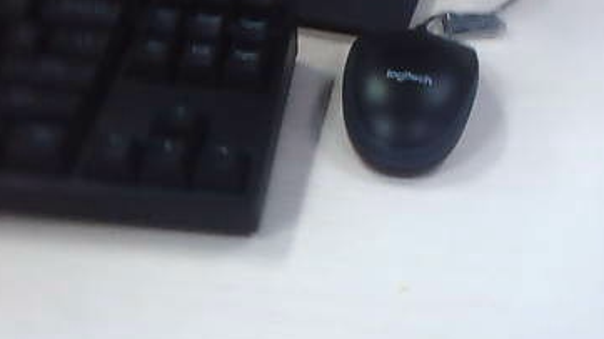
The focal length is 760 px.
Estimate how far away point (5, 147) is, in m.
0.276
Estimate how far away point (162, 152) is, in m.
0.277
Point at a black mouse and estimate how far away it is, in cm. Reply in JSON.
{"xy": [411, 101], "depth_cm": 32.3}
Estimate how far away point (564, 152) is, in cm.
35.5
